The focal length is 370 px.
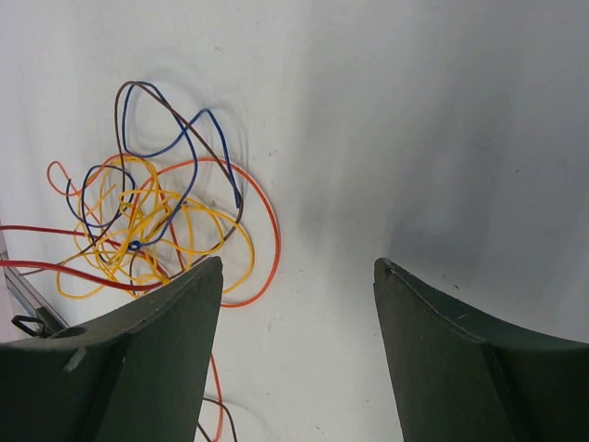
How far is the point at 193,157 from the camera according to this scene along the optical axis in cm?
23.1

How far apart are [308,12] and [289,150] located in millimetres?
61

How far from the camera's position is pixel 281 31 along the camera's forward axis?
168mm

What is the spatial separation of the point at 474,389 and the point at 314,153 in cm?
12.6

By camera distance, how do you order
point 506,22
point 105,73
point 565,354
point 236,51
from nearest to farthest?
point 565,354
point 506,22
point 236,51
point 105,73

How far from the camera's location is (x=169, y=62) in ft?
0.75

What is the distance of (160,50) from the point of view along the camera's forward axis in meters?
0.23

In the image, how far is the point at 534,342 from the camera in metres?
0.06

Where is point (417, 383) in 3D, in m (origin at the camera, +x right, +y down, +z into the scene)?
(0.032, 0.043, 0.094)

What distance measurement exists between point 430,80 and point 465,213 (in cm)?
5.0

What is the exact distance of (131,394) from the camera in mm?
71

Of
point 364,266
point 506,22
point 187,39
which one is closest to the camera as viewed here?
point 506,22

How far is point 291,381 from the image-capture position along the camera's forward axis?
0.705ft

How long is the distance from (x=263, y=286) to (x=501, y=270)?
12.7cm

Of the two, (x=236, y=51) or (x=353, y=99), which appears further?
(x=236, y=51)

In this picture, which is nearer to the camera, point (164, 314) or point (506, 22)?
point (164, 314)

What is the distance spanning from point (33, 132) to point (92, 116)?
16.7 cm

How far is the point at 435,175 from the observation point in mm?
136

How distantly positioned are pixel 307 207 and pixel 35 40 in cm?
35.9

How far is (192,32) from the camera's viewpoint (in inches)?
8.19

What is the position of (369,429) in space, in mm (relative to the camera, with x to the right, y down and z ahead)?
(39, 107, 183)

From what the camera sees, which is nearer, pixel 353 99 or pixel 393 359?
pixel 393 359

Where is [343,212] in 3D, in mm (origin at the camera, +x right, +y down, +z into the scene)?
(23, -4, 167)
